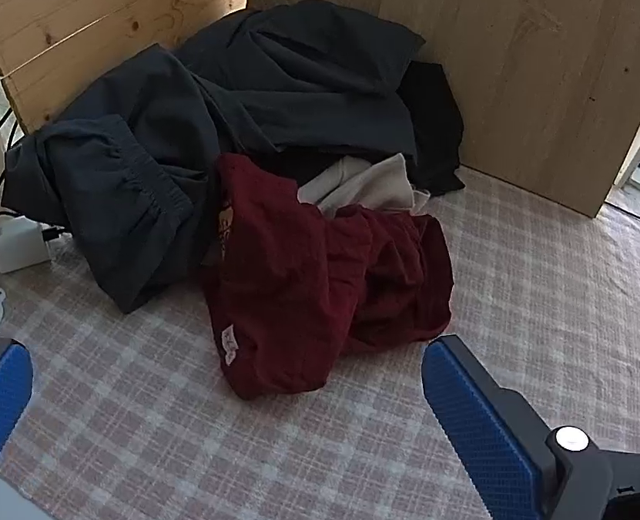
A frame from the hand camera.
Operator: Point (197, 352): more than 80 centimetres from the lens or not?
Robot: No.
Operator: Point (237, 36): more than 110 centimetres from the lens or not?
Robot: No.
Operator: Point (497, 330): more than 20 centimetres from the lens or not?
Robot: Yes.
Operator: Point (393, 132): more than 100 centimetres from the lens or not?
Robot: No.
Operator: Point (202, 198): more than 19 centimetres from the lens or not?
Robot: Yes.
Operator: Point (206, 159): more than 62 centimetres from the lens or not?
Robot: No.
